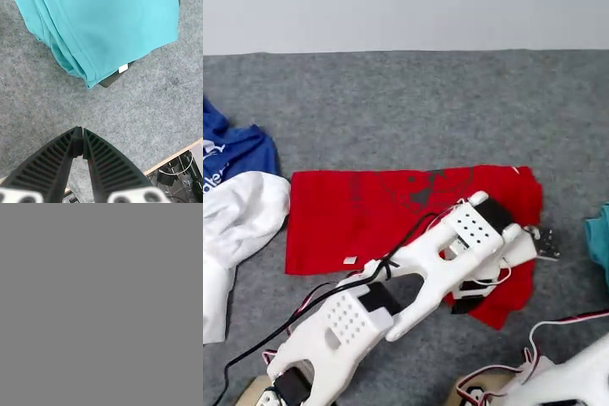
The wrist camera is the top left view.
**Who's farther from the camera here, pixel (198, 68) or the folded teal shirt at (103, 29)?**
Pixel (198, 68)

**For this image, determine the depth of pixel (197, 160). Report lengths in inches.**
44.0 in

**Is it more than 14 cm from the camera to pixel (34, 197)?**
No

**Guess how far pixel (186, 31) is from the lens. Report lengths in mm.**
298 mm

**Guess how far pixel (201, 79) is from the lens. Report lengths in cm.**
31.0 cm

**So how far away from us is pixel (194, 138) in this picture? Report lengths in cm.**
31.3 cm

